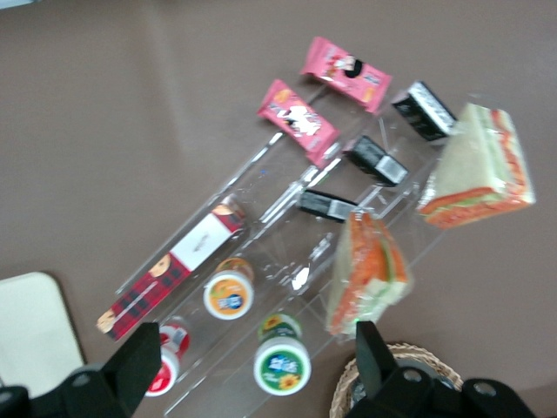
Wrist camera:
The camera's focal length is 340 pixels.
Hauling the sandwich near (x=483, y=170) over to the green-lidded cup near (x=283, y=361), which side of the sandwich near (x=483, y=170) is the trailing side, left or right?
right
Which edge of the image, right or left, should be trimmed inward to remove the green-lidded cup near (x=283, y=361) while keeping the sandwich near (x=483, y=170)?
left
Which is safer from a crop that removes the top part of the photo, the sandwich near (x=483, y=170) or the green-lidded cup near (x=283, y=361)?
the green-lidded cup
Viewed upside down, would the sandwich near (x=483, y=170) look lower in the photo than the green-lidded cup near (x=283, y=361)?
yes
